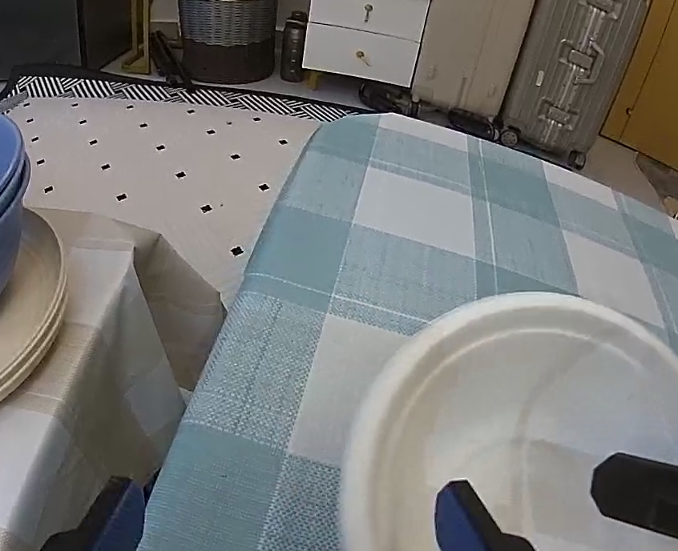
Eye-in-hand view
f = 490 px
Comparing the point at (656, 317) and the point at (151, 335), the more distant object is the point at (151, 335).
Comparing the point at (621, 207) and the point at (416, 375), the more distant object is the point at (621, 207).
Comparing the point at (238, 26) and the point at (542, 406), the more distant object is the point at (238, 26).
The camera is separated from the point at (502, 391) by 195 millimetres.
